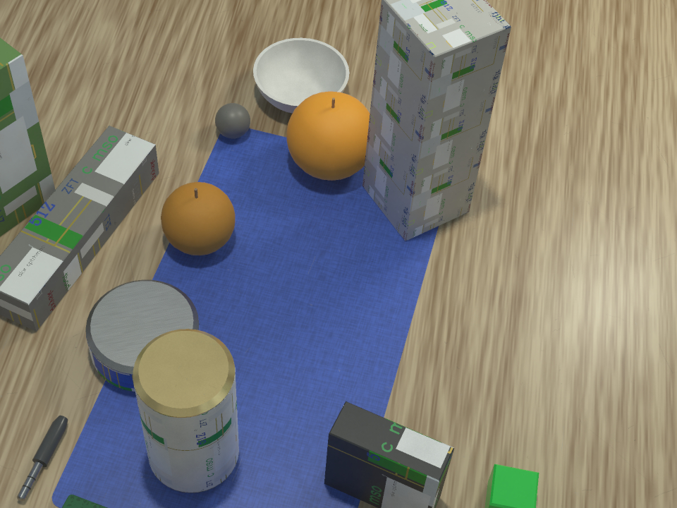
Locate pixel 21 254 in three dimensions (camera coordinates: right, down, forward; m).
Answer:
(-0.247, 0.000, 0.880)

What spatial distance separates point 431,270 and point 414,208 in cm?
5.6

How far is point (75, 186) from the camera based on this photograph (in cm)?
92.2

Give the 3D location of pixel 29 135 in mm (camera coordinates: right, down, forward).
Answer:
(-243, -94, 890)

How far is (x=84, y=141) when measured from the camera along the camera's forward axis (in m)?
1.003

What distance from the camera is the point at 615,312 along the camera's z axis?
922 mm

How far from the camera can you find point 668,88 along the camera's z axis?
107.8 centimetres

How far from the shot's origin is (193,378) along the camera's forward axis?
727 mm

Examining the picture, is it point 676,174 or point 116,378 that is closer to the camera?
point 116,378

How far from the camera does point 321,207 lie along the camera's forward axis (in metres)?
0.971

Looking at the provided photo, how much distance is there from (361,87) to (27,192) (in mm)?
324

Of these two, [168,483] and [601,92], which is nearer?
[168,483]

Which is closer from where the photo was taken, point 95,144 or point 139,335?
point 139,335

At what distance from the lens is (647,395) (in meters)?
0.877

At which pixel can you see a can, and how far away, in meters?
(134, 325), 0.850 meters

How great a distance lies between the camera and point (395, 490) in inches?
30.52

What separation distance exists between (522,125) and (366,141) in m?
0.173

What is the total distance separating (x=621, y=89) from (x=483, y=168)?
0.175 meters
